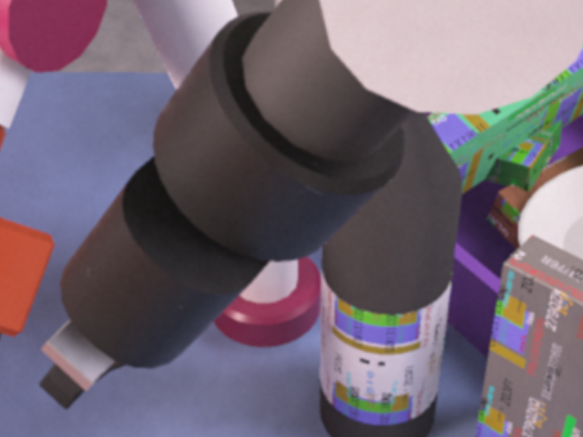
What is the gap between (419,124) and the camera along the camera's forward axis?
648 mm

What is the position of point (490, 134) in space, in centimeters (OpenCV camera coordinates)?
(16.1, -6.9, 89.0)

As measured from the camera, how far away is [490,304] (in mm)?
849

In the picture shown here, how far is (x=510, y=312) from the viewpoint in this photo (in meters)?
0.72

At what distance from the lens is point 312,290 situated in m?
0.89

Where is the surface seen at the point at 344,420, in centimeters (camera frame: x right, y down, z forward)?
(3.8, 14.6, 80.1)

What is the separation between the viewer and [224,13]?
654 millimetres

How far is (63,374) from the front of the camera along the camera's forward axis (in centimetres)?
44.3

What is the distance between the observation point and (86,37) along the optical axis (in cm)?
57.9

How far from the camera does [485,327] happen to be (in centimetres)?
86.8

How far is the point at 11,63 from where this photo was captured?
1.806ft
